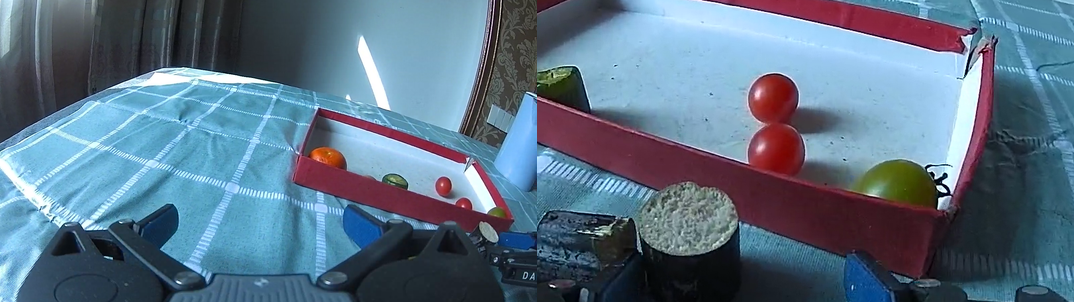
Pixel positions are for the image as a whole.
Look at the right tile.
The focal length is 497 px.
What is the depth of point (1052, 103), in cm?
29.1
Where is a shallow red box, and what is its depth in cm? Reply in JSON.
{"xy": [684, 165], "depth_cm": 19.3}
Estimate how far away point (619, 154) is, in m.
0.21
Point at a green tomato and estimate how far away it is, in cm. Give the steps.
Position in the image: (895, 182)
Edges: (863, 173), (936, 188)
Size in pixels = √((936 − 863)² + (188 − 173)²) = 75 px
Actual size ≈ 2.8 cm
Distance = focal length × actual size / size in pixels = 497 × 2.8 / 75 = 18.6 cm
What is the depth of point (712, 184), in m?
0.19
